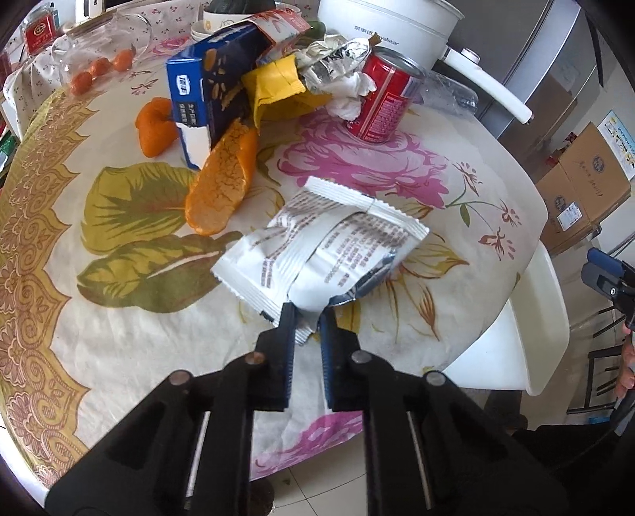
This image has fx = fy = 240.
need width of the white snack wrapper @ (322, 248)
Measure in meters.
0.088

which is nearer, the floral tablecloth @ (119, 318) or the red can
floral tablecloth

Find which of the orange peel and the white snack wrapper @ (322, 248) lies farther from the camera.
orange peel

Say how far the white snack wrapper @ (322, 248) is from the red can @ (383, 103). Measure in meters.
0.138

How far apart, point to point, are the blue carton @ (210, 103) and the yellow wrapper @ (278, 87)? Measure in meters.
0.041

